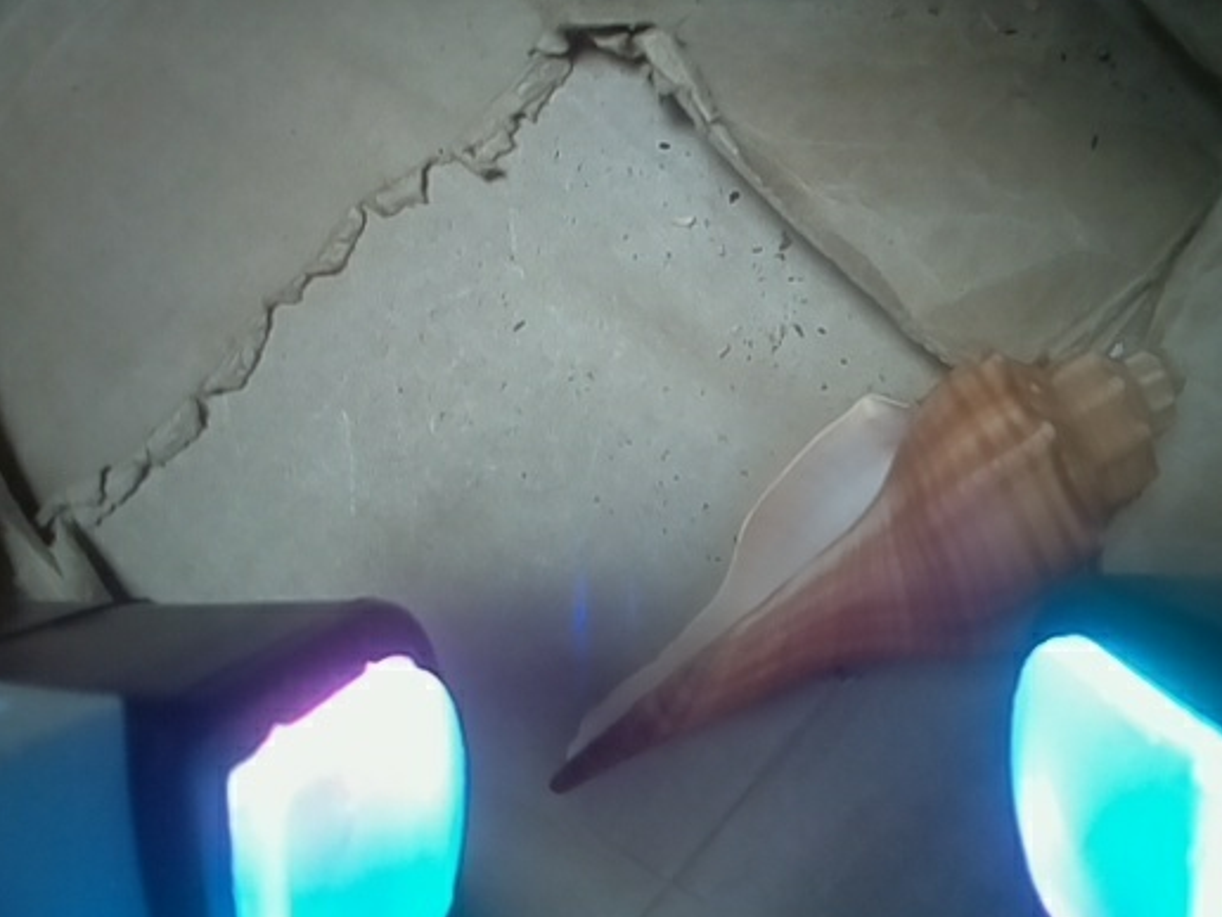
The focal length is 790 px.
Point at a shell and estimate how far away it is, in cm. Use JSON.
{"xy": [1002, 484], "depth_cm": 7.6}
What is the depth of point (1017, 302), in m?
0.10
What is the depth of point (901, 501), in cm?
8.2
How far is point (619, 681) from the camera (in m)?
0.10
